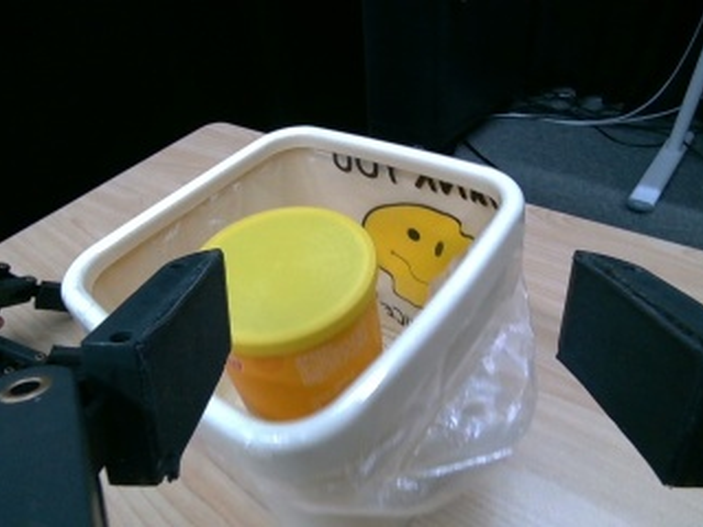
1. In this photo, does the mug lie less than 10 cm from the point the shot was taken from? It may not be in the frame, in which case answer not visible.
not visible
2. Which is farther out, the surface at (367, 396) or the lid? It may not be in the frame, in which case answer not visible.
The lid is more distant.
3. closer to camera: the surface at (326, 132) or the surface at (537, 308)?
The surface at (326, 132) is closer.
